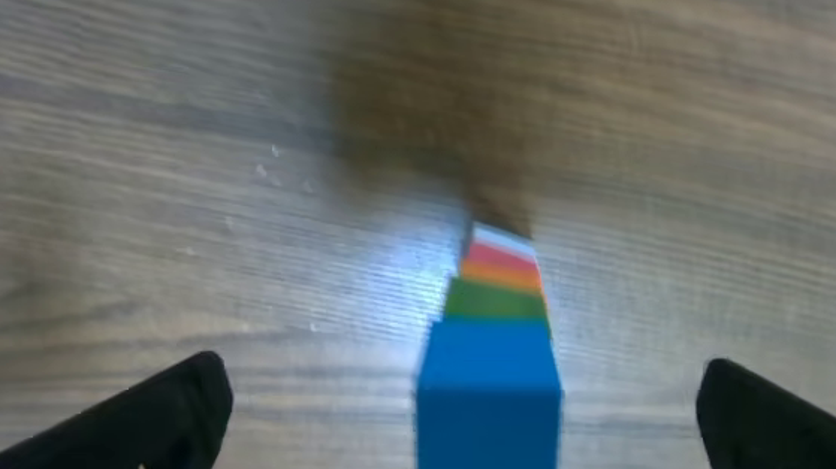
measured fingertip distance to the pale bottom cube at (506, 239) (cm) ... 11.1
